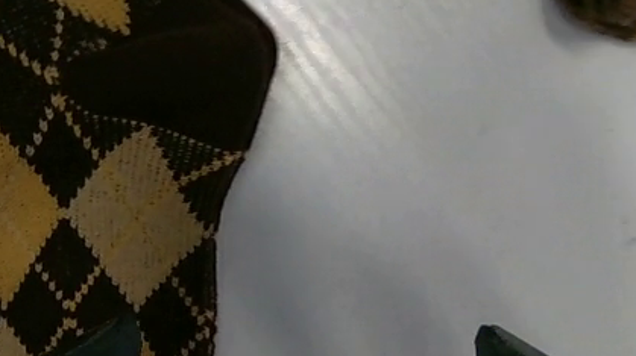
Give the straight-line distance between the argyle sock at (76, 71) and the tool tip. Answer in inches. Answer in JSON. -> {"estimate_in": 3.6}
